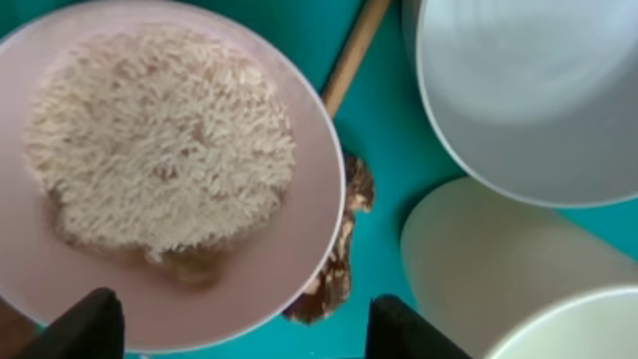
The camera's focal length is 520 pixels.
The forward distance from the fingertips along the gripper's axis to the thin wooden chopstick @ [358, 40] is 108 mm.
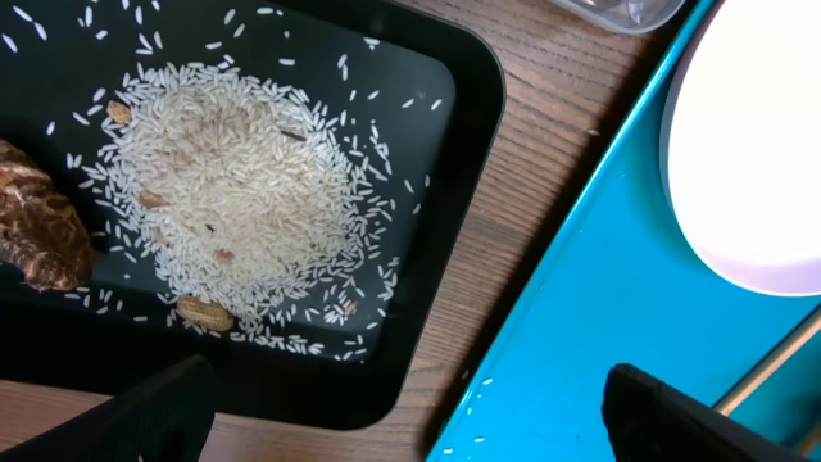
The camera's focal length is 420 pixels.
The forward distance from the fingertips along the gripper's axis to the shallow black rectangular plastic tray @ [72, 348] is 83 mm.
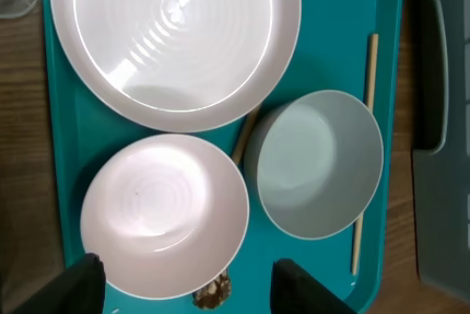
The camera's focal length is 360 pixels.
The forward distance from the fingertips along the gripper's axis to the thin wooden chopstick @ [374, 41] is 266 mm.
